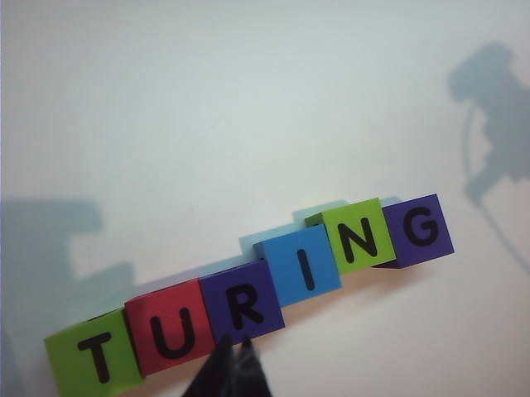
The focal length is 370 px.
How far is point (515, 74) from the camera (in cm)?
40.5
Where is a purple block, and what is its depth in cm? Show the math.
Position in the image: (240, 297)
Opposite edges: (231, 268), (251, 337)
Apparent size = √((251 − 231)² + (337 − 268)²) = 72 px
Actual size ≈ 5.0 cm
Distance = focal length × actual size / apparent size = 370 × 5.0 / 72 = 25.7 cm
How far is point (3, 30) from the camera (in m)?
0.318
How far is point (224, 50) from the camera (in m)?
0.350
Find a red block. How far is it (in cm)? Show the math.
Position in the image: (168, 318)
Opposite edges: (159, 290), (180, 363)
Apparent size = √((180 − 159)² + (363 − 290)²) = 76 px
Actual size ≈ 5.0 cm
Distance = focal length × actual size / apparent size = 370 × 5.0 / 76 = 24.3 cm
